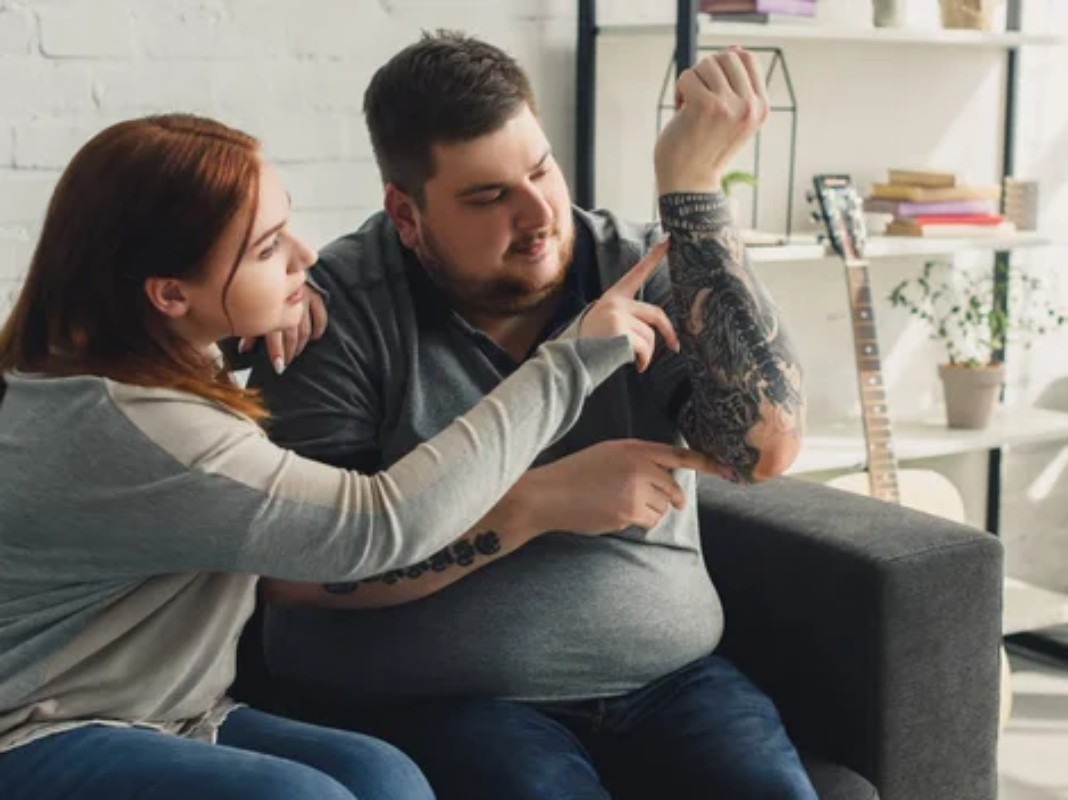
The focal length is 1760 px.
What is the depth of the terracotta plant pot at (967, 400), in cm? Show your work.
Edge pixels: (971, 365), (971, 429)
Actual span ≈ 12.3 cm
Span in the image = 429 − 365 = 64 px
Distance = focal length × actual span / span in the image = 1760 × 12.3 / 64 = 338.2 cm
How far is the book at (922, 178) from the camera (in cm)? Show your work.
Edge pixels: (887, 176), (957, 181)
Actual span ≈ 12.6 cm
Span in the image = √((957 − 887)² + (181 − 176)²) = 70 px
Distance = focal length × actual span / span in the image = 1760 × 12.6 / 70 = 316.8 cm
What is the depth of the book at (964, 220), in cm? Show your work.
Edge pixels: (911, 219), (1004, 219)
Actual span ≈ 16.9 cm
Span in the image = 1004 − 911 = 93 px
Distance = focal length × actual span / span in the image = 1760 × 16.9 / 93 = 319.8 cm
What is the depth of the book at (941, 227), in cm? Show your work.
Edge pixels: (885, 228), (1013, 227)
Actual span ≈ 22.9 cm
Span in the image = √((1013 − 885)² + (228 − 227)²) = 128 px
Distance = focal length × actual span / span in the image = 1760 × 22.9 / 128 = 314.9 cm
